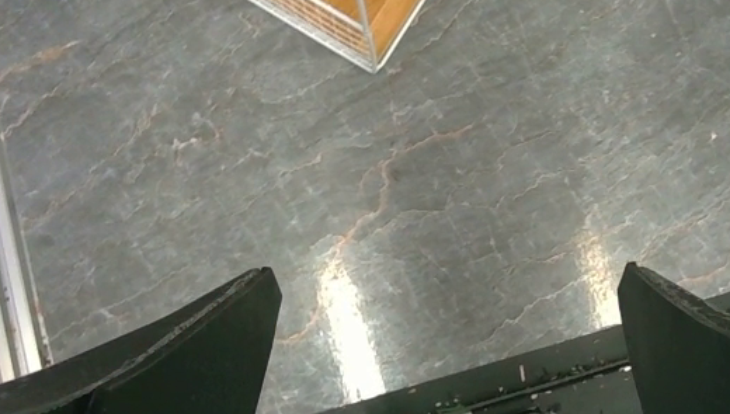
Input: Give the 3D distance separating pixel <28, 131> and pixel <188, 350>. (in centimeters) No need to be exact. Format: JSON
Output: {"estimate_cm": 47}
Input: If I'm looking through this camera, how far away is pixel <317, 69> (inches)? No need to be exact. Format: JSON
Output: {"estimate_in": 19}
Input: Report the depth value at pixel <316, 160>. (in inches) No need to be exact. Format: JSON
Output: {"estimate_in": 19}
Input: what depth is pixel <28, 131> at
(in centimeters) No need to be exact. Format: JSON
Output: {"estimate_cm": 51}
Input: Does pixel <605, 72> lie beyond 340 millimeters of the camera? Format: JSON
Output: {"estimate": true}
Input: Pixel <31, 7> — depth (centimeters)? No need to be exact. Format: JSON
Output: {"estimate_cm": 52}
